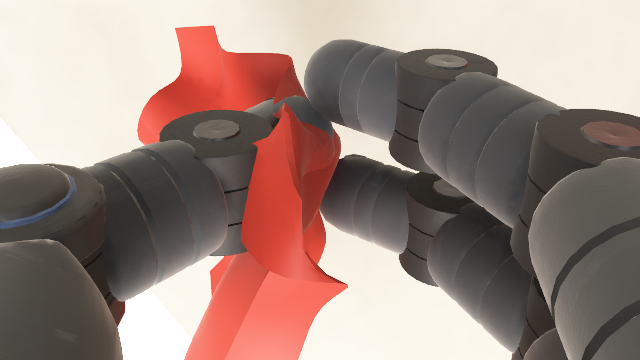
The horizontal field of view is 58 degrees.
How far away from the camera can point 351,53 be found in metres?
0.132

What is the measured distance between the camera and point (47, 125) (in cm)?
31.5

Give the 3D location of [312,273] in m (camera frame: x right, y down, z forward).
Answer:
(-0.001, 0.018, 0.114)

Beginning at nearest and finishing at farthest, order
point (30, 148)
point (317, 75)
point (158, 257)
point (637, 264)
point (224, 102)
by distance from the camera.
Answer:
point (637, 264) → point (158, 257) → point (317, 75) → point (224, 102) → point (30, 148)

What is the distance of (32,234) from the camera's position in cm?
8.7

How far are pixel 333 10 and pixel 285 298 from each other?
0.619 feet

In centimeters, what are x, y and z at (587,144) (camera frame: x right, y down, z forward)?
(4.0, -0.5, 8.8)

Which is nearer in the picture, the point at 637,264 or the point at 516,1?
the point at 637,264

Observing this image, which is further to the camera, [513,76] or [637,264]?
[513,76]

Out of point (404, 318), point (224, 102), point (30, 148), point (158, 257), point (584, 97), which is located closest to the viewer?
point (158, 257)

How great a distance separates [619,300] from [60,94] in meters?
0.301

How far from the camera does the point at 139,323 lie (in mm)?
385

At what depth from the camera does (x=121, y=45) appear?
291 mm

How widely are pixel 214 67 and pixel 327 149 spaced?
0.209 ft

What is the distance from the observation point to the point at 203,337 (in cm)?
14.9

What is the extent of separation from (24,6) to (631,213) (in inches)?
11.53

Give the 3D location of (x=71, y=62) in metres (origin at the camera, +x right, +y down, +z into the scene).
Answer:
(-0.127, -0.060, 0.297)

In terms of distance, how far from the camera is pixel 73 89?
30.4 cm

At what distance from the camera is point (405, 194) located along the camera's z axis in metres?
0.138

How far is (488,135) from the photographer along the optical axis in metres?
0.102

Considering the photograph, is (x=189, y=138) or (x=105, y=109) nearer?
(x=189, y=138)

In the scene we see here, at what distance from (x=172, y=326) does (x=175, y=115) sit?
24.6 cm

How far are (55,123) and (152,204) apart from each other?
240 mm
